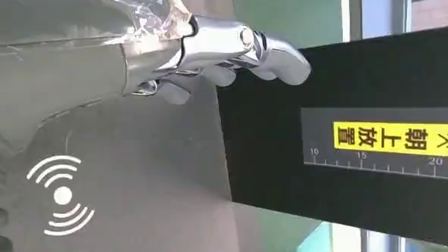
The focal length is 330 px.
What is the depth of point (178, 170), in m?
0.275
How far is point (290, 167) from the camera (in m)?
0.269
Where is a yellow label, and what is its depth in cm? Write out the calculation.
Position in the image: (421, 139)
Opposite edges: (405, 154), (407, 124)
Apparent size = sqrt((407 - 405)^2 + (154 - 124)^2) = 30 px
Physical size: about 1.9 cm
Depth = focal length * physical size / apparent size = 330 * 1.9 / 30 = 20.9 cm
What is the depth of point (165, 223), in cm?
26.9
